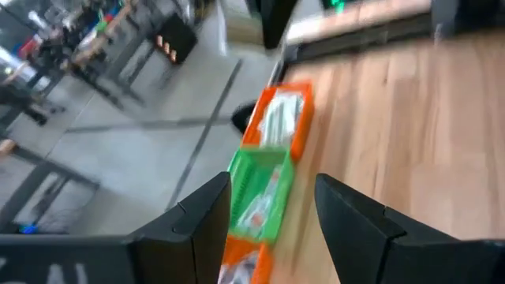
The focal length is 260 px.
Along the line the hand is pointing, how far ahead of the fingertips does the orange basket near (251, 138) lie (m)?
Something like 0.372 m.

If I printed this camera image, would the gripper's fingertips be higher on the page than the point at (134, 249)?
Yes.

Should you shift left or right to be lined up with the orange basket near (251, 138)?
Confirmed: left.

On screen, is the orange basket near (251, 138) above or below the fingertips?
In the picture, the orange basket near (251, 138) is above the fingertips.

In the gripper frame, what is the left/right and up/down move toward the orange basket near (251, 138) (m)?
Move 0.017 m to the left and 0.103 m down.

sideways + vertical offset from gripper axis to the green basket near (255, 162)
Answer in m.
In gripper coordinates, pointing the fingers straight at the green basket near (255, 162) calls for a shift of 0.009 m to the left and 0.141 m down.

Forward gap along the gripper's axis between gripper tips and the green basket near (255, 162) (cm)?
That'd be 34.5 cm.

